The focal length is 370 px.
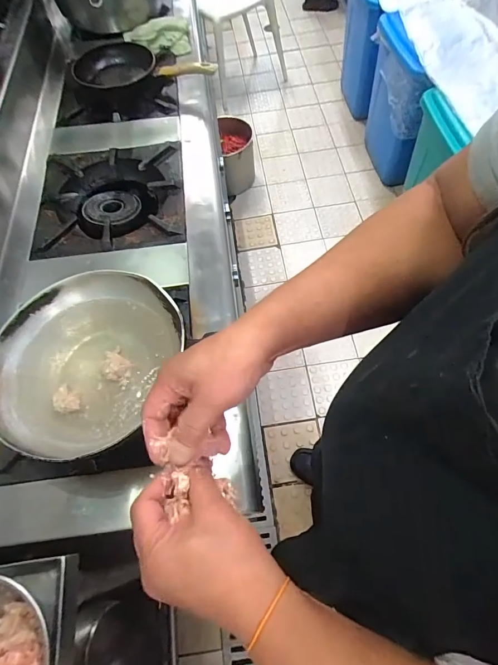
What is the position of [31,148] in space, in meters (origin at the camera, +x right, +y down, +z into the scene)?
(-0.518, -0.437, 0.873)

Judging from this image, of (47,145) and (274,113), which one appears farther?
(274,113)

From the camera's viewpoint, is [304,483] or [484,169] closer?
[484,169]

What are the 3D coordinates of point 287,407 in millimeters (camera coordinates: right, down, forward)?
(144, 280, 1367)

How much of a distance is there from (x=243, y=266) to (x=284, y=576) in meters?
1.492

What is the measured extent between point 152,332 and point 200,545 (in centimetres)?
36.1

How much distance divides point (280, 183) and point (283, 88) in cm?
83.0

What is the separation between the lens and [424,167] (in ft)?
4.519

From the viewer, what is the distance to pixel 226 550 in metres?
0.265

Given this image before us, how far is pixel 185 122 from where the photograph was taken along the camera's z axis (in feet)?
2.954

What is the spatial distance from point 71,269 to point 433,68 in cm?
139.5

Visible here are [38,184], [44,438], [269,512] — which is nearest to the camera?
[44,438]

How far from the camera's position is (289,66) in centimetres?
241.7

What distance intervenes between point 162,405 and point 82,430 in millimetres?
260

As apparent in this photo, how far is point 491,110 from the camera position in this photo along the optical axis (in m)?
1.166

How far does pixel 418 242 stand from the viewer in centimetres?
31.3

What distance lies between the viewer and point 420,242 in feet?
1.022

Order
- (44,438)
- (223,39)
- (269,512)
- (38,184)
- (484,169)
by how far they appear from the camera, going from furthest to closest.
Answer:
1. (223,39)
2. (269,512)
3. (38,184)
4. (44,438)
5. (484,169)

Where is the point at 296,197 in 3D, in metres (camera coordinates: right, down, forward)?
(0.241, -0.692, 1.877)

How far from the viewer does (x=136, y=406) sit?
51.7cm

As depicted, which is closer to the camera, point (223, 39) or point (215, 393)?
point (215, 393)

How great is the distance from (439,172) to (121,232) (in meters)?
0.630

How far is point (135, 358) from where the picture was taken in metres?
0.567
